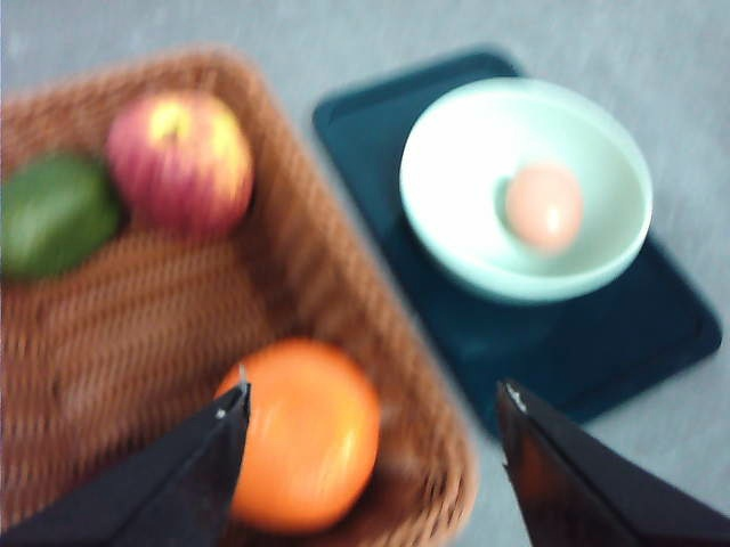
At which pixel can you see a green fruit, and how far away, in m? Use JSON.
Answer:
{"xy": [53, 213], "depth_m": 0.256}

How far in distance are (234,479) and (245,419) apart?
0.013 metres

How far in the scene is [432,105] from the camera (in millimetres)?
385

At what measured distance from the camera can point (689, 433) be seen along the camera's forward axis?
29.4 cm

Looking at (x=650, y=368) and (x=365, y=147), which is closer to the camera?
(x=650, y=368)

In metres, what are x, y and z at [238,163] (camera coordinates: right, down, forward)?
(-0.073, -0.057, 0.271)

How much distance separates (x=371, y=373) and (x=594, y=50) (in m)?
0.340

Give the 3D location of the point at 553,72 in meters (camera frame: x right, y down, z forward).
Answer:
(0.137, -0.159, 0.411)

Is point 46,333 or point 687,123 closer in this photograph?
point 46,333

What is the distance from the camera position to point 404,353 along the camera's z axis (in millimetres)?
235

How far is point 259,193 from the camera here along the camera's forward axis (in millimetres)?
306

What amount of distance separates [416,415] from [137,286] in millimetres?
176

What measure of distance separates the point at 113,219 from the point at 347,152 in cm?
15.3

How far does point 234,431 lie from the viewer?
11.1 centimetres

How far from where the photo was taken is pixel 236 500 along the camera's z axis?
20.9cm

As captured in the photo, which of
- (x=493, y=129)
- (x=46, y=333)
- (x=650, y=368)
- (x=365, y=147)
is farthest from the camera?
(x=365, y=147)

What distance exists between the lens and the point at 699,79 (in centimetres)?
42.0

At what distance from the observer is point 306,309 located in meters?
0.289

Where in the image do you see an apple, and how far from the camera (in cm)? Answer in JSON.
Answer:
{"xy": [181, 160], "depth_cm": 25.3}
